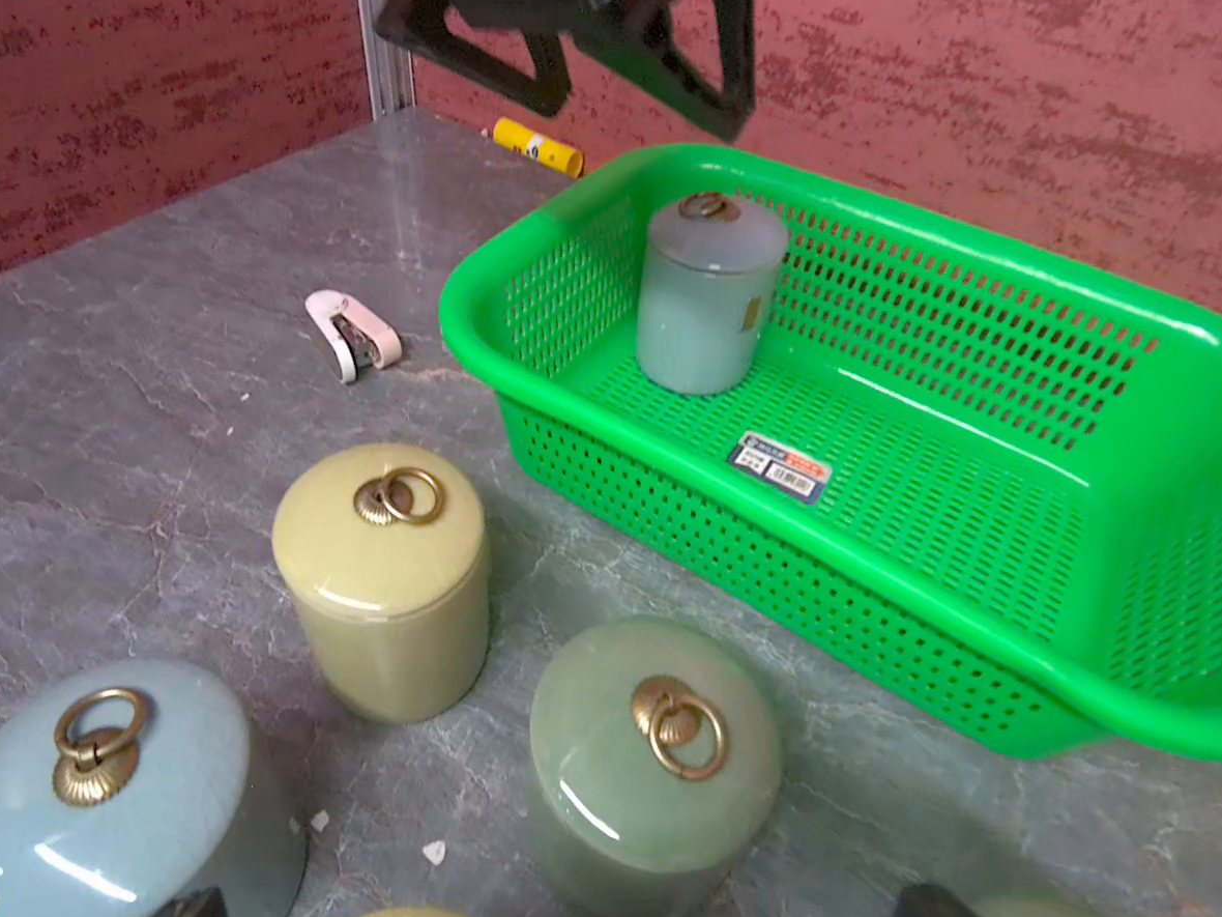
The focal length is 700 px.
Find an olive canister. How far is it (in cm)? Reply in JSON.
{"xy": [382, 540], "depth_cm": 25.2}
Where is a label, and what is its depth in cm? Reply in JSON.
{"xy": [803, 476], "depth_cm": 40.7}
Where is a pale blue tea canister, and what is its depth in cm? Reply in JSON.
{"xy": [126, 803], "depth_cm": 19.3}
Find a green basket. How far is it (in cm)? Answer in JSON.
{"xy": [1066, 553], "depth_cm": 37.9}
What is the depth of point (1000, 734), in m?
0.29
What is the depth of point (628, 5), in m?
0.17
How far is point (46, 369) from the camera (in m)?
0.44
